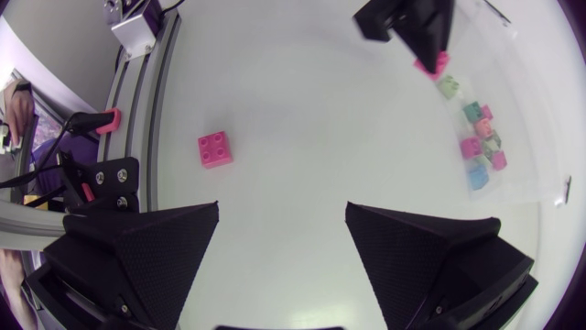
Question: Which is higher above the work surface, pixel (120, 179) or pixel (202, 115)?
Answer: It's pixel (120, 179).

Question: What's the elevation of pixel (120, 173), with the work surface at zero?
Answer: Its height is 0.049 m.

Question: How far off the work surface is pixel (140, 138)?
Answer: It's 0.039 m up.

